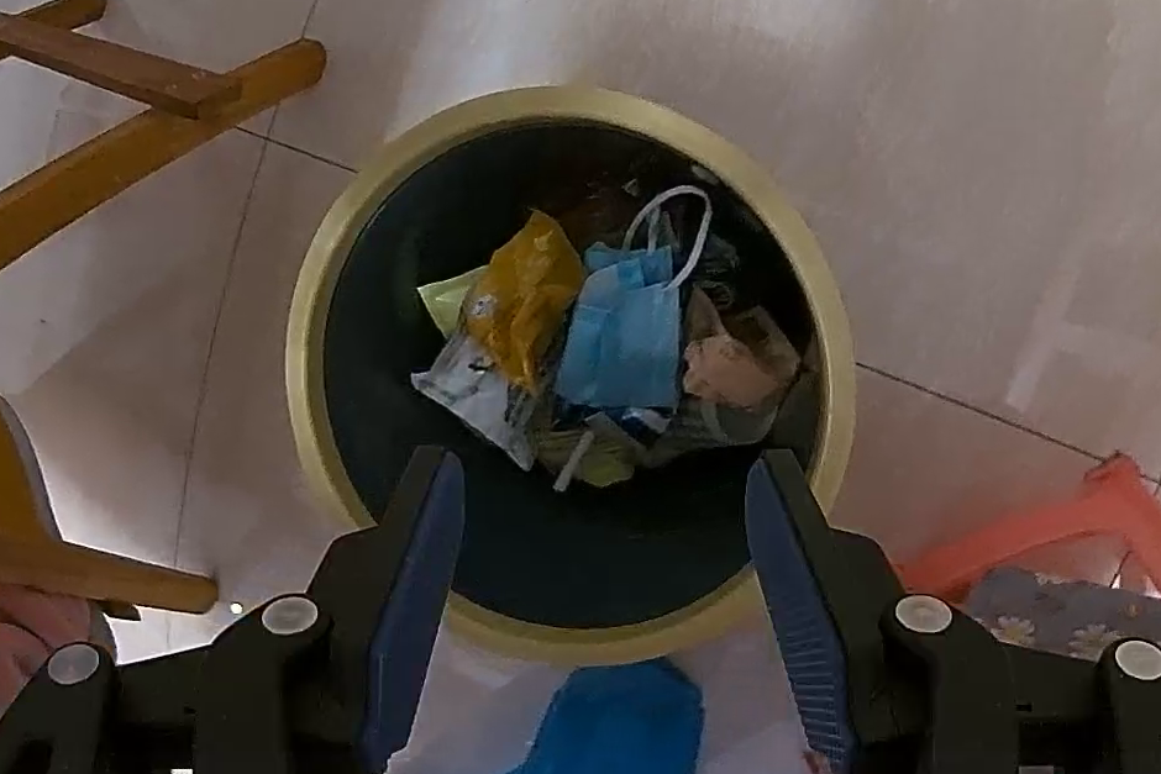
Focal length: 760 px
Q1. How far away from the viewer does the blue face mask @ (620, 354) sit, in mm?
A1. 365 mm

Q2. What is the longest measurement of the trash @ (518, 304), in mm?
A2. 80 mm

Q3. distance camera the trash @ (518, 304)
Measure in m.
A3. 0.379 m

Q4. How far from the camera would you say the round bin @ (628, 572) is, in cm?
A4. 36.5 cm

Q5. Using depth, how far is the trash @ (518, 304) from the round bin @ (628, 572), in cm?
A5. 14.6 cm

